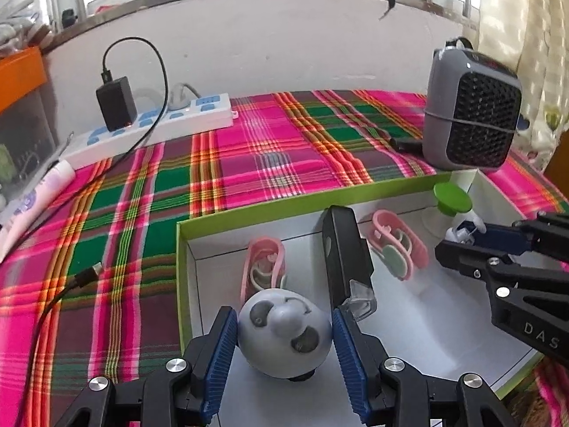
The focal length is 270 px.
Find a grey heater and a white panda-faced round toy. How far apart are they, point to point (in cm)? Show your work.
Grey heater: pixel (473, 104), depth ≈ 17.7 cm
White panda-faced round toy: pixel (285, 334), depth ≈ 10.8 cm
Difference across the image ≈ 23.7 cm
Depth difference = 17.7 - 10.8 = 6.9 cm
Distance = √(difference across the image² + depth difference²) = √(23.7² + 6.9²) = 24.7 cm
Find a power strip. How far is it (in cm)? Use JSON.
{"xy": [212, 112], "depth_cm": 29.2}
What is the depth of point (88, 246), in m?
0.184
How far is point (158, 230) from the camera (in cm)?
19.2
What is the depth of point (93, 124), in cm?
38.8
